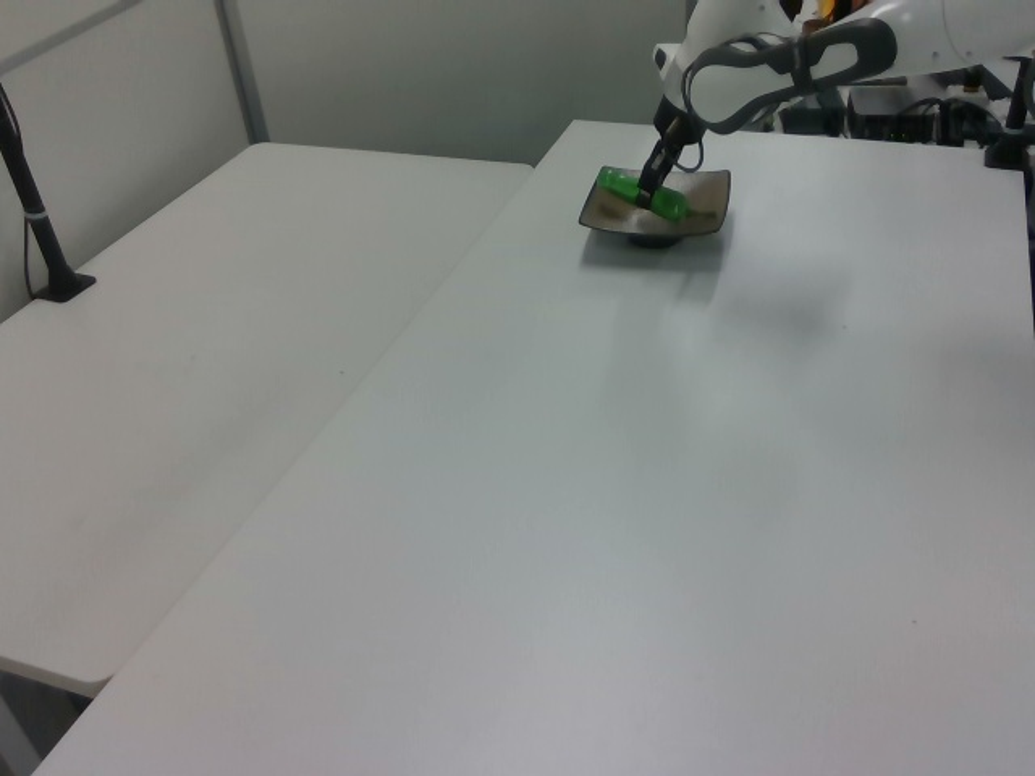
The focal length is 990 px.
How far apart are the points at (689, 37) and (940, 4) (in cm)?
33.9
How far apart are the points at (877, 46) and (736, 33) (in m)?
0.230
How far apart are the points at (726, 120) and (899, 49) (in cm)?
21.0
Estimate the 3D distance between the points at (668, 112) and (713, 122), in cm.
17.0
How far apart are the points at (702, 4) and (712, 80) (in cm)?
13.8
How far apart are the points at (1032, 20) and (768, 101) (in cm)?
27.8
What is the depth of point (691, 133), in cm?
135.8
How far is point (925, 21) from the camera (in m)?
1.021
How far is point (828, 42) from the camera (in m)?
1.069
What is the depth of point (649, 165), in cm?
138.0
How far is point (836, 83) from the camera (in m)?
1.084
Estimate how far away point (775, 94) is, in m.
1.130
